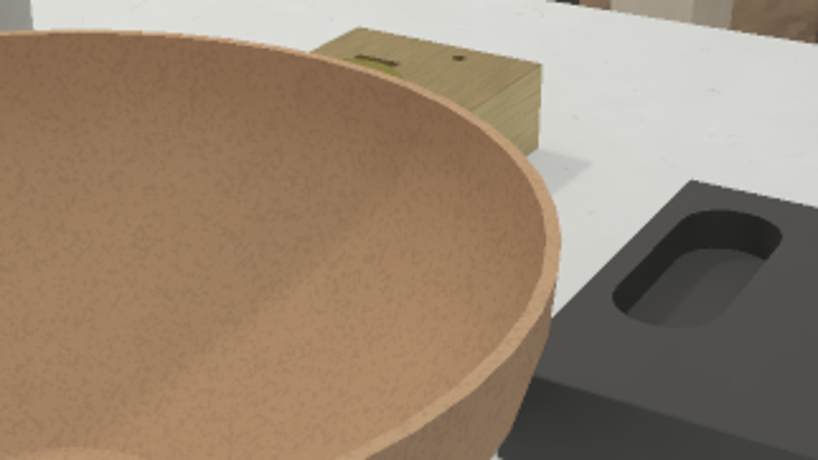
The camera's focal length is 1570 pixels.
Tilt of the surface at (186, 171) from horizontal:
64°
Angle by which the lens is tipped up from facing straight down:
64°
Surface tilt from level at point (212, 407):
34°
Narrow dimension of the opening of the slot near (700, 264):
3 cm
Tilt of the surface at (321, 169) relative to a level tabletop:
65°
